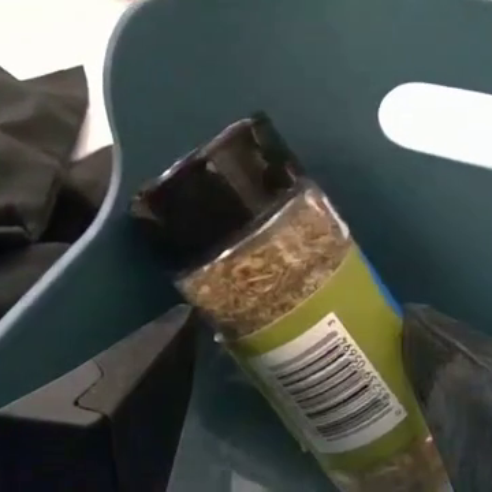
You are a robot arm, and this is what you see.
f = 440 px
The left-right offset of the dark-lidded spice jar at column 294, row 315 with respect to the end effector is 0.3 centimetres to the left.
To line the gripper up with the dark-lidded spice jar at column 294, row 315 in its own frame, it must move 0.9 centimetres up.
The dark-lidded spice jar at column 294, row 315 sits 9.7 centimetres from the camera.
